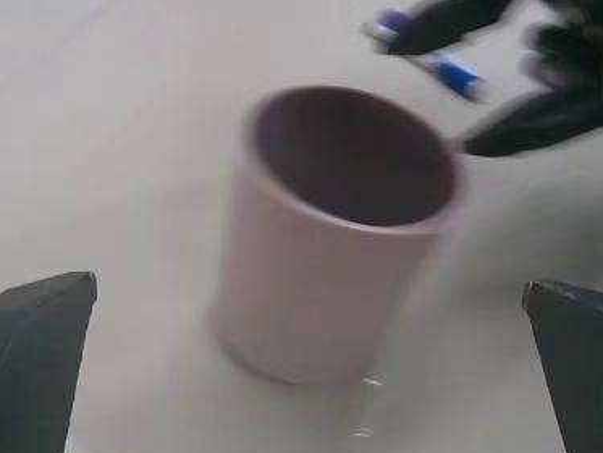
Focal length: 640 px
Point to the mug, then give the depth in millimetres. (335,232), 190 millimeters
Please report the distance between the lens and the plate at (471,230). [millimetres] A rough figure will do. No plate in view, so I can't say.
